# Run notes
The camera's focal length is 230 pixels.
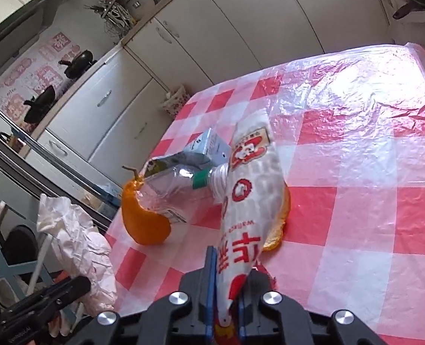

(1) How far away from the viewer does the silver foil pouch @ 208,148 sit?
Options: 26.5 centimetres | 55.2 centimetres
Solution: 26.5 centimetres
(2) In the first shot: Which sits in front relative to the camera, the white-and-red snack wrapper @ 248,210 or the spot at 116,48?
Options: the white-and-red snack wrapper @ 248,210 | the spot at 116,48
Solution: the white-and-red snack wrapper @ 248,210
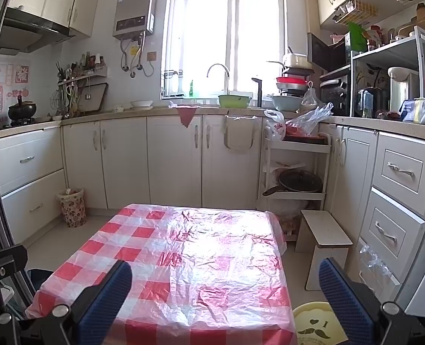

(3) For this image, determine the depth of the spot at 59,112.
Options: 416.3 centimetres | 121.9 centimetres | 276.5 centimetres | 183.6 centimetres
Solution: 183.6 centimetres
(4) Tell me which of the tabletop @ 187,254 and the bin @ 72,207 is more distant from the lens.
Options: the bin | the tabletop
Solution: the bin
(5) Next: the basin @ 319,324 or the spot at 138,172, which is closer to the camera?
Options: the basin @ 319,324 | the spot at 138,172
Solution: the basin @ 319,324
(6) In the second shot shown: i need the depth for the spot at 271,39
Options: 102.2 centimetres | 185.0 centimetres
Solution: 185.0 centimetres
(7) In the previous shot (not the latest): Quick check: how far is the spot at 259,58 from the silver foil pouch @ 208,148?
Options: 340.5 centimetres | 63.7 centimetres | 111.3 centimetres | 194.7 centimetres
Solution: 111.3 centimetres
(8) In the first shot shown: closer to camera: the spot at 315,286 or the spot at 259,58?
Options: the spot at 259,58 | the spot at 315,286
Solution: the spot at 315,286
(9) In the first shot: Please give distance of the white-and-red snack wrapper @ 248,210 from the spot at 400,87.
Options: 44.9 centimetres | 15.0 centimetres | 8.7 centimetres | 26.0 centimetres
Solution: 26.0 centimetres
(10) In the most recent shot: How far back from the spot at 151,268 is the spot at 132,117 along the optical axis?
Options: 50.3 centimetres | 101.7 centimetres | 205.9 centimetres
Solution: 101.7 centimetres
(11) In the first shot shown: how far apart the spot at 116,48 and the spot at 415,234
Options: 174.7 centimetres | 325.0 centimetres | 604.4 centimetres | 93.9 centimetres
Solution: 174.7 centimetres
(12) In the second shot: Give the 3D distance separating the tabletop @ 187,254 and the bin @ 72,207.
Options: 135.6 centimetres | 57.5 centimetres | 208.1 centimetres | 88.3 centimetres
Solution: 135.6 centimetres
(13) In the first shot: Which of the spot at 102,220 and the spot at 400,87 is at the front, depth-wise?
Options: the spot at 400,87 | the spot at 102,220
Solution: the spot at 400,87
